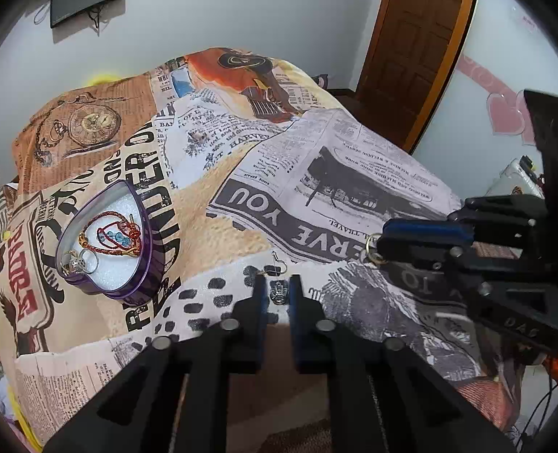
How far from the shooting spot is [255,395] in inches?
3.31

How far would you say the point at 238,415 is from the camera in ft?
0.25

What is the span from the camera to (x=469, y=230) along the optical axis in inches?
3.72

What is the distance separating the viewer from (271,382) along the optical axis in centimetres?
9.0

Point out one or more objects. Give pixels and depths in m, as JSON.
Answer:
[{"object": "newspaper-print bedspread", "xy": [351, 181], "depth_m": 0.217}, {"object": "silver charm earring", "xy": [279, 296], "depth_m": 0.123}, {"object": "purple heart-shaped tin", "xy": [108, 243], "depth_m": 0.136}]

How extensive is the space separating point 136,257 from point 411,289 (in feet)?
0.62

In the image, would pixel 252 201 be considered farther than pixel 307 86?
No

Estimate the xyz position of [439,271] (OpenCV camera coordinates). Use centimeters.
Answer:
(8.5, 2.4, 9.3)

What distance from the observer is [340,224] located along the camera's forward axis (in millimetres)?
164

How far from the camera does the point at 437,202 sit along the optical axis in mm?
218

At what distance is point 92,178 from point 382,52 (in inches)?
83.24

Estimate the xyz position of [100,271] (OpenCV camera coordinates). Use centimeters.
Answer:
(-12.9, 3.3, 12.0)

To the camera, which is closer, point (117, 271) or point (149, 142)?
point (117, 271)

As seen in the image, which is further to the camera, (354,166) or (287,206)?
(354,166)

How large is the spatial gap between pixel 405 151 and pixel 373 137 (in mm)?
1041

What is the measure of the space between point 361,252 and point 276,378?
0.10 metres

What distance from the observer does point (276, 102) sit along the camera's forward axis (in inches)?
17.14

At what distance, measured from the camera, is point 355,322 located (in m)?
0.11
